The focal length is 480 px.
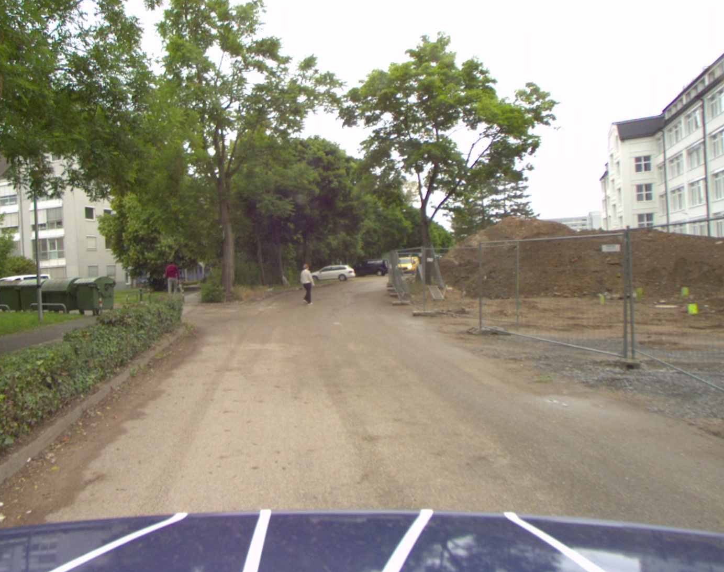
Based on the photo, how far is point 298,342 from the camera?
35.6 ft

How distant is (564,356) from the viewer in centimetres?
952

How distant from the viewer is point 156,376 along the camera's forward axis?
719 centimetres

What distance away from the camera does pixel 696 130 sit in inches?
2328

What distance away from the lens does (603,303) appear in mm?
17044

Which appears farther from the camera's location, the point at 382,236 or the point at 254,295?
the point at 382,236

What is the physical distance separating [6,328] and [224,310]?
8.08 m

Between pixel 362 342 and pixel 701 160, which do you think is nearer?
pixel 362 342

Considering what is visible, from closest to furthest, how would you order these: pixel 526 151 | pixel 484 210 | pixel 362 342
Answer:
1. pixel 362 342
2. pixel 526 151
3. pixel 484 210

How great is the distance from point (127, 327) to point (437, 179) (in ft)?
64.3

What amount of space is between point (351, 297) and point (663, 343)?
1400 cm

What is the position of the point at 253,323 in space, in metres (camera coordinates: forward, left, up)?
(14.21, 3.45, -1.16)

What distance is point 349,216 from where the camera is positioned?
3432 cm

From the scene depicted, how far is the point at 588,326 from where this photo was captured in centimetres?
1251

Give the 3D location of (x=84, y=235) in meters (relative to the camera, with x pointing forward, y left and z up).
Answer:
(43.89, 28.55, 5.05)

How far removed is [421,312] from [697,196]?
58.5 metres

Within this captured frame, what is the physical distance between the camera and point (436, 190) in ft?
85.1

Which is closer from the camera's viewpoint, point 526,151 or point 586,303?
point 586,303

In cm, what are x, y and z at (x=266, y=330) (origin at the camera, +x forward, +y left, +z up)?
(1297, 276, -123)

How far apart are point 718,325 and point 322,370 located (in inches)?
376

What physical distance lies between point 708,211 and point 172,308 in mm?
62020

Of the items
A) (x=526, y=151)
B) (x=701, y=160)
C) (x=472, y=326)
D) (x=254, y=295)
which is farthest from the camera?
(x=701, y=160)

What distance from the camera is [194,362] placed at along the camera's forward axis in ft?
27.8
